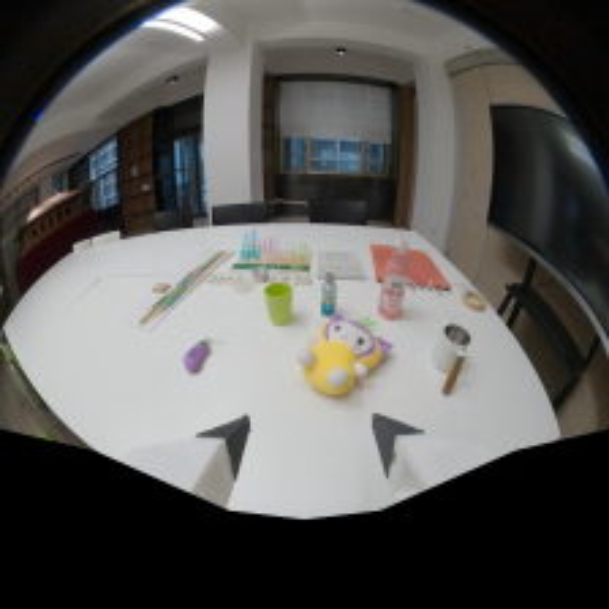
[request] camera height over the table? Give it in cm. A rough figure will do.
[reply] 38 cm
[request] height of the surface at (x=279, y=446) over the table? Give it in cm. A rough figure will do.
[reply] 0 cm
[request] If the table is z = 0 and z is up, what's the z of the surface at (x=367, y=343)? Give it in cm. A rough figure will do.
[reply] 7 cm
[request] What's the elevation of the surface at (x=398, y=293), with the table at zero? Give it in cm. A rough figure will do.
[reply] 9 cm
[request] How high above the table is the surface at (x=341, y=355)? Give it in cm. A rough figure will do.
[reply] 7 cm
